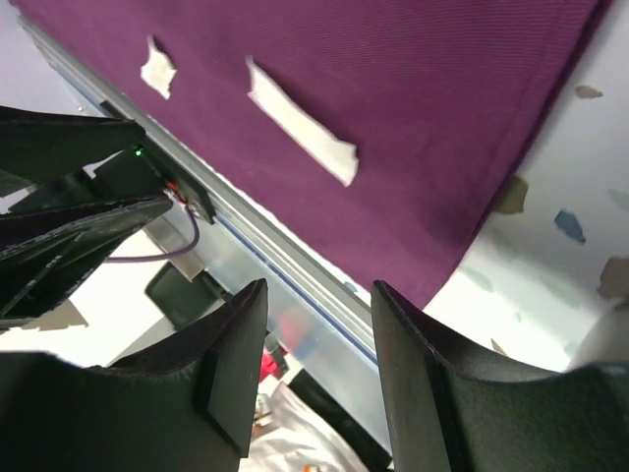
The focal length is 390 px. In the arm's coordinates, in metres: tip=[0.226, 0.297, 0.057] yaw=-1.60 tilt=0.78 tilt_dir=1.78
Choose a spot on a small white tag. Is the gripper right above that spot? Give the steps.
Small white tag: pixel (332, 152)
Going straight down, the gripper lands at: (395, 215)
Gap right in the image ≈ -0.033 m
Gap up in the image ≈ 0.016 m
Image right, in the arm's axes = (cos(yaw), sin(yaw)) = (cos(-1.60), sin(-1.60)) = (-0.029, -1.000)
Image up, in the arm's axes = (-sin(yaw), cos(yaw)) = (1.000, -0.029)
Move = gap right · image right + gap up · image up = -0.033 · (-0.029, -1.000) + 0.016 · (1.000, -0.029) = (0.017, 0.033) m
Goal = tip + move = (0.226, 0.297) + (0.017, 0.033) = (0.243, 0.330) m
Length of the move = √(0.017² + 0.033²) = 0.037 m
Lined up (within 0.02 m)? 0.037 ≥ 0.02, so no
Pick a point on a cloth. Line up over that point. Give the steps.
Cloth: pixel (439, 88)
Going straight down, the gripper lands at: (395, 215)
Gap right in the image ≈ 0.004 m
Gap up in the image ≈ 0.067 m
Image right, in the arm's axes = (cos(yaw), sin(yaw)) = (cos(-1.60), sin(-1.60)) = (-0.029, -1.000)
Image up, in the arm's axes = (-sin(yaw), cos(yaw)) = (1.000, -0.029)
Move = gap right · image right + gap up · image up = 0.004 · (-0.029, -1.000) + 0.067 · (1.000, -0.029) = (0.067, -0.006) m
Goal = tip + move = (0.226, 0.297) + (0.067, -0.006) = (0.293, 0.291) m
Length of the move = √(0.067² + (-0.006)²) = 0.067 m
Lined up already (within 0.02 m)? 0.067 ≥ 0.02, so no
